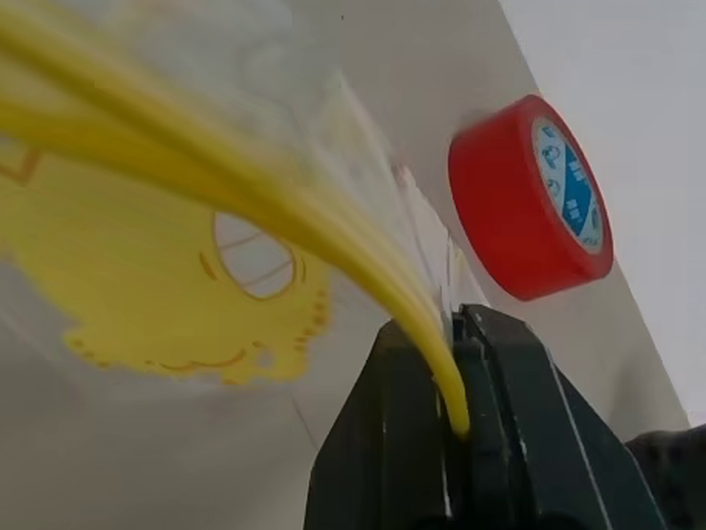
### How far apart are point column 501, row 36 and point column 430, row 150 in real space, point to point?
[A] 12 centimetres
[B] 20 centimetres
[B]

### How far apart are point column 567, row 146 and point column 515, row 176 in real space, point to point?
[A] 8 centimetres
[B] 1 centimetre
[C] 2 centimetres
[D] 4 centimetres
[A]

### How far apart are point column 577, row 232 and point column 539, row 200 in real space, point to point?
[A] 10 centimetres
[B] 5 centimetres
[B]

